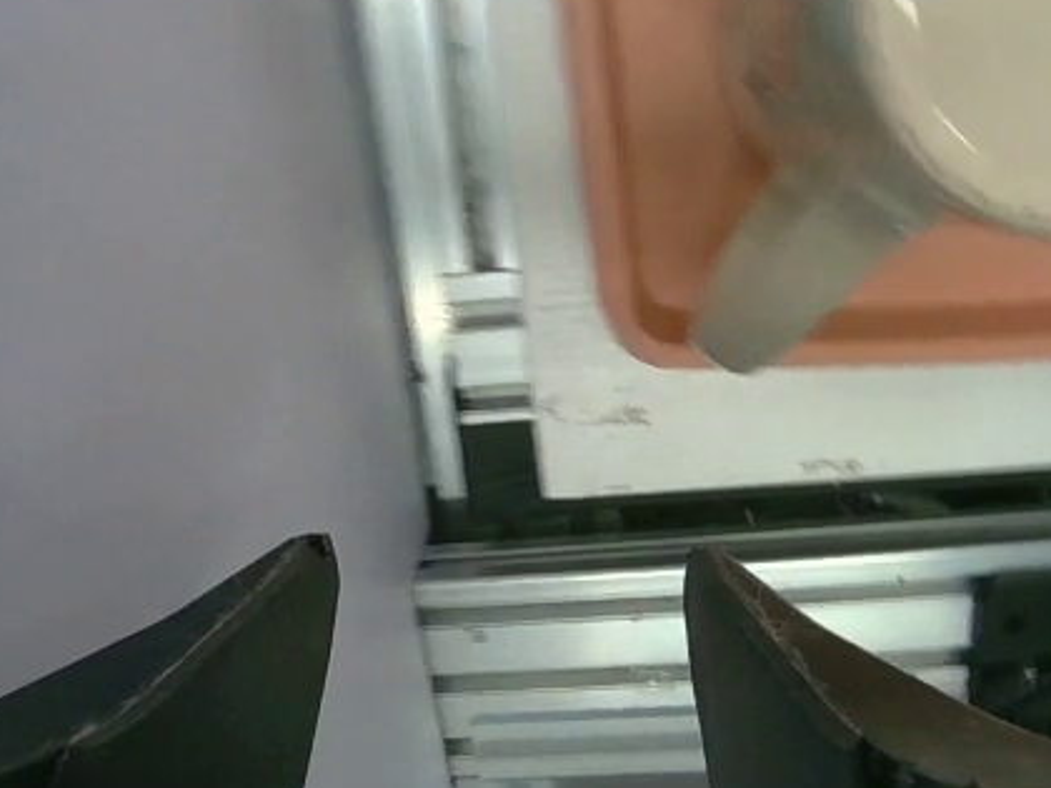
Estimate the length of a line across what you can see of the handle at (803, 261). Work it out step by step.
Physical size ≈ 2.8 cm
Edge pixels: (751, 205), (842, 304)
Size in pixels = √((842 − 751)² + (304 − 205)²) = 134 px
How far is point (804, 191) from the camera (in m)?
0.183
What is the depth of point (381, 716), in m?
0.314
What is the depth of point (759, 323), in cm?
21.4
